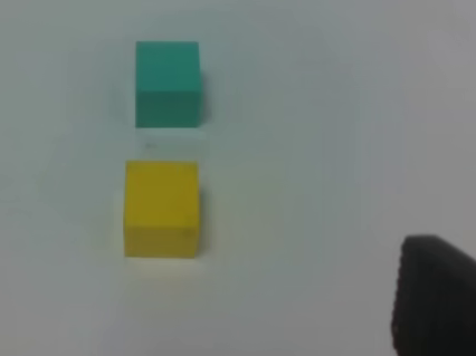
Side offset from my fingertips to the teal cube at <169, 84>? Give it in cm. 2.2 to the right
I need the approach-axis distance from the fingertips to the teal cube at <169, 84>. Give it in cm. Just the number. 28.5
